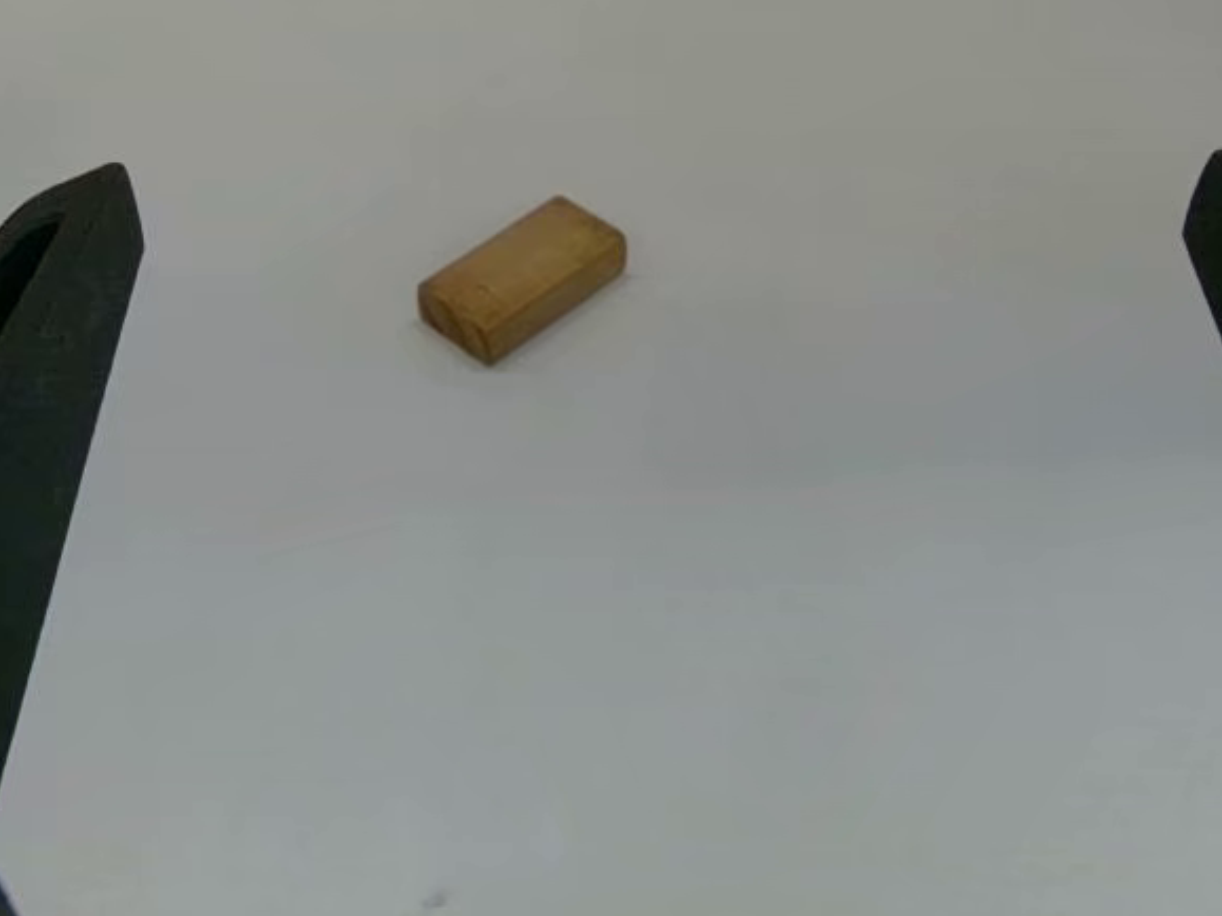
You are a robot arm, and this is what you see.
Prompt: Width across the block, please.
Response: 1.2 inches.

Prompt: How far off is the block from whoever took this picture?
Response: 15.3 inches.

